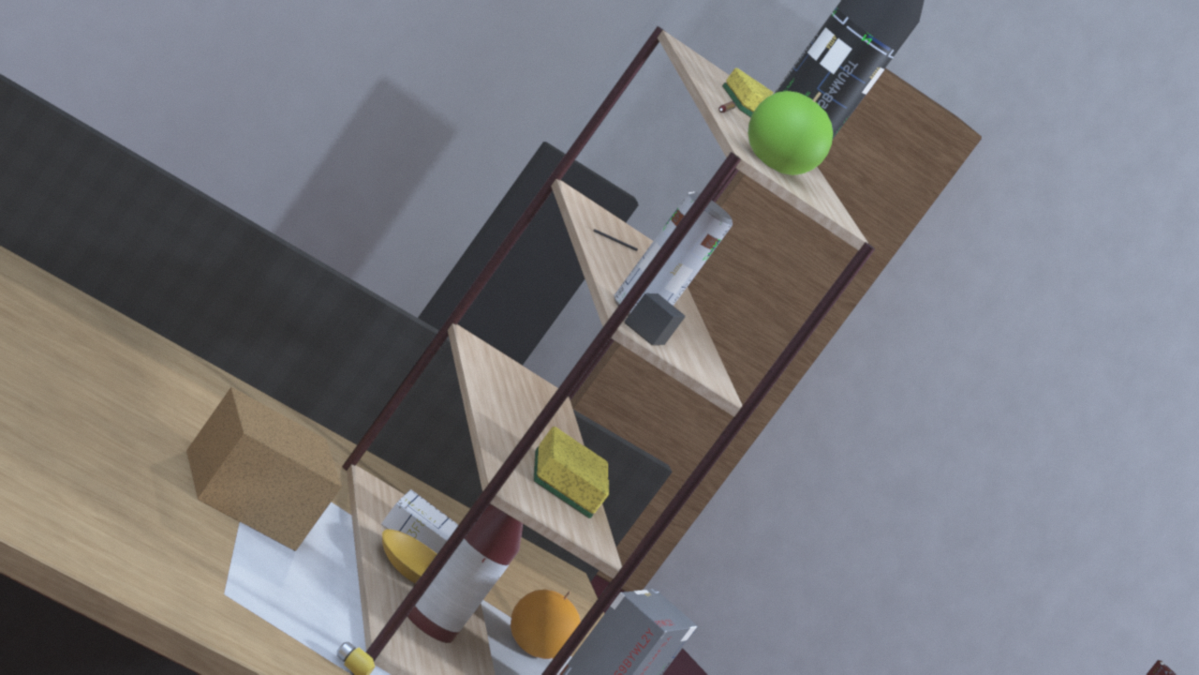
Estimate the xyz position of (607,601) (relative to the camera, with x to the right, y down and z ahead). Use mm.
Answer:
(8, 258, 2936)

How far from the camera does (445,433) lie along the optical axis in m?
3.523

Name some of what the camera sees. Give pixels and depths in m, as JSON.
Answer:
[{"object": "block", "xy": [654, 319], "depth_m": 2.883}, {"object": "box", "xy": [420, 521], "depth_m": 3.273}]

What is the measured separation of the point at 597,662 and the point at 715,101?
0.584 meters

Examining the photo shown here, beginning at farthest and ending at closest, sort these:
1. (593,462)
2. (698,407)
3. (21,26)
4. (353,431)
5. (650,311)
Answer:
(698,407) > (21,26) > (353,431) > (593,462) > (650,311)

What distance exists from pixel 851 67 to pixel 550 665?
2.171 ft

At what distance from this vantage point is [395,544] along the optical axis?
10.573ft

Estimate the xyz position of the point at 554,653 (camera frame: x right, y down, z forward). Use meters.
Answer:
(-0.049, 0.341, 3.231)

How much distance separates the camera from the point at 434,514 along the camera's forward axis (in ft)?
10.899

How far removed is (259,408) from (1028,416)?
323.9cm

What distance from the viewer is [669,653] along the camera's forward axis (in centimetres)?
311.3

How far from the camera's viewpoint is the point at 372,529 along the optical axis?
10.655ft

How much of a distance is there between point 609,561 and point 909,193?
11.400ft

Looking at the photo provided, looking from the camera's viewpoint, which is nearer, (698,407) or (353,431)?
(353,431)

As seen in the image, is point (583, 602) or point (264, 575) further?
point (583, 602)

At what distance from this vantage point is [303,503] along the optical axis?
120.01 inches

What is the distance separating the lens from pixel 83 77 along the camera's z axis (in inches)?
234.53

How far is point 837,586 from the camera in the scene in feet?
20.573
